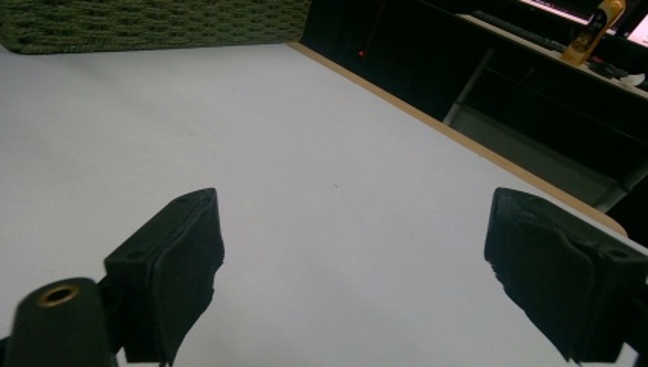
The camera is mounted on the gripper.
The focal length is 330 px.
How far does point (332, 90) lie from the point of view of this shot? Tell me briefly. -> Around 43.2 cm.
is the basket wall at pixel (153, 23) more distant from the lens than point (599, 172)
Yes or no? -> no
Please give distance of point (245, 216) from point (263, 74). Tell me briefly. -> About 24.3 cm apart.
